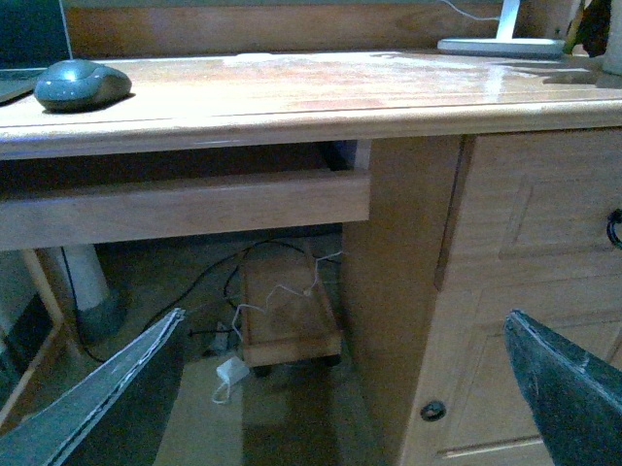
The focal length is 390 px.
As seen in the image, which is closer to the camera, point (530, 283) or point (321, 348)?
point (530, 283)

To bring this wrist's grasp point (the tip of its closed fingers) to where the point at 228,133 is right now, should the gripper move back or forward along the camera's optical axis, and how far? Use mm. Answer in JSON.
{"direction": "forward", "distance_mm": 200}

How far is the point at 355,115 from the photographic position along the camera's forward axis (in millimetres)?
317

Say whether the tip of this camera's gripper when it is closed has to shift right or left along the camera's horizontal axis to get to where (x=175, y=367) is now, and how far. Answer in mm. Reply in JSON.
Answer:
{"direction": "left", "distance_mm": 40}

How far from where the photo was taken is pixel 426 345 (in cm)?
51.6

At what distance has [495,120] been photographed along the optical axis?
0.34 m

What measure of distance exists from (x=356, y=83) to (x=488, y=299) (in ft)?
1.01

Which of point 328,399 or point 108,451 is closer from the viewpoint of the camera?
point 108,451

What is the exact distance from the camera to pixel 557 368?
0.267 ft

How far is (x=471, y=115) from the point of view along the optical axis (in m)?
0.34

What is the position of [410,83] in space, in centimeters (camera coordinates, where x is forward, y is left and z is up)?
(43.7, -11.3, 17.5)

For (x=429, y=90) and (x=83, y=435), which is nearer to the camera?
(x=83, y=435)

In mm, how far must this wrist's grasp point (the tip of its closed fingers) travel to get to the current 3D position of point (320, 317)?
947

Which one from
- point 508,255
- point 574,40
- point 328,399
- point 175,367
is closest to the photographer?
point 175,367

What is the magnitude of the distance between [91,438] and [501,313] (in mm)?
517

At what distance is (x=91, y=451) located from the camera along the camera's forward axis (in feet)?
0.21

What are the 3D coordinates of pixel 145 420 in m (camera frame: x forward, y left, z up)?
(0.080, 0.034, -0.038)

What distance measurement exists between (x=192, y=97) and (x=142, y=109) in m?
0.06

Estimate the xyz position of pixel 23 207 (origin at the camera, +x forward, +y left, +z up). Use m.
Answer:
(0.305, 0.229, 0.024)

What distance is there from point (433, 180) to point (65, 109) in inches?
14.63

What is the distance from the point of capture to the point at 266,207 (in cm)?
33.7

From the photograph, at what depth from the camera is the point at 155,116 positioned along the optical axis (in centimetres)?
31.7

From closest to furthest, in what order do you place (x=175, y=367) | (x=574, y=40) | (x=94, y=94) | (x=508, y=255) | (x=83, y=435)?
(x=83, y=435) → (x=175, y=367) → (x=94, y=94) → (x=508, y=255) → (x=574, y=40)

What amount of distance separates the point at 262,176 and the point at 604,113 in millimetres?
316

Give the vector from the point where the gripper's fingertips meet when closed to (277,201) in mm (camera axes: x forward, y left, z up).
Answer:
(235, 37, 54)

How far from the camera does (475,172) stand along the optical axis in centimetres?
37.7

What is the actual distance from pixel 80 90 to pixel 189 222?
142mm
